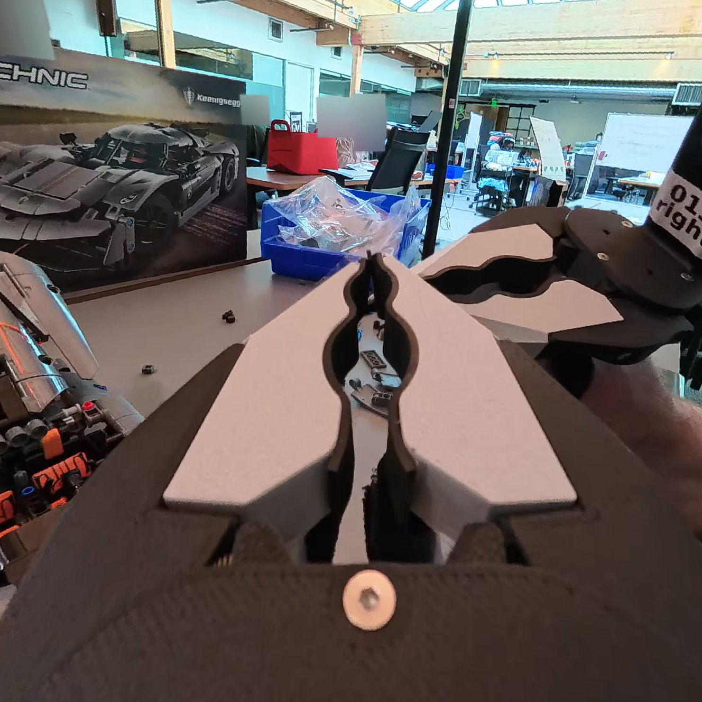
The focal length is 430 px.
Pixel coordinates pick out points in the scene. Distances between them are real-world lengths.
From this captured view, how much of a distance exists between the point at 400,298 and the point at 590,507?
62mm

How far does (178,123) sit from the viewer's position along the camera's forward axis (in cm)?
52.7

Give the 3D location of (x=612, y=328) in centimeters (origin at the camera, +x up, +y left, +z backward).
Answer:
(1.0, -10.7, -16.7)

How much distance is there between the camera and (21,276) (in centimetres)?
27.9

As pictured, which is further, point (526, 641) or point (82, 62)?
point (82, 62)

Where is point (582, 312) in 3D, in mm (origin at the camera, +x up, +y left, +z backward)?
(17, -96, -169)

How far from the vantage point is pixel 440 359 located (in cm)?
9.0

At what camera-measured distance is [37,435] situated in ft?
0.750

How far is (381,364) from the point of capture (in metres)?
0.420

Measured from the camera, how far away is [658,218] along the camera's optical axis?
202mm

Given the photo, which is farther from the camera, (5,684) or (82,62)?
(82,62)

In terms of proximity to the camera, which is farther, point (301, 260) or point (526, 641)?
point (301, 260)

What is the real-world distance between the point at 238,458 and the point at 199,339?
1.301 ft

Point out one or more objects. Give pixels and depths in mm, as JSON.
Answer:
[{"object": "blue bin", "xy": [304, 253], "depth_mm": 591}, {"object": "set box", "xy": [57, 154], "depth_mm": 455}]

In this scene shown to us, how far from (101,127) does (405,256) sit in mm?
403

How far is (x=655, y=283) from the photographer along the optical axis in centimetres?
18.2

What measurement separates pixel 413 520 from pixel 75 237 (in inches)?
19.49

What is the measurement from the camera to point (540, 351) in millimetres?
164
